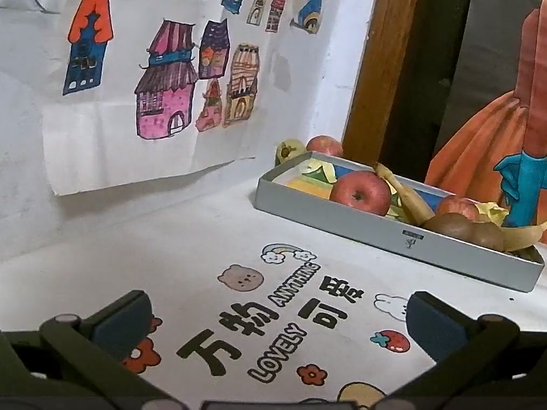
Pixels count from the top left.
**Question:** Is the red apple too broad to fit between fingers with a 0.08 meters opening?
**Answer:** no

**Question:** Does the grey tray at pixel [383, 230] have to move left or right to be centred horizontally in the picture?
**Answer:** left

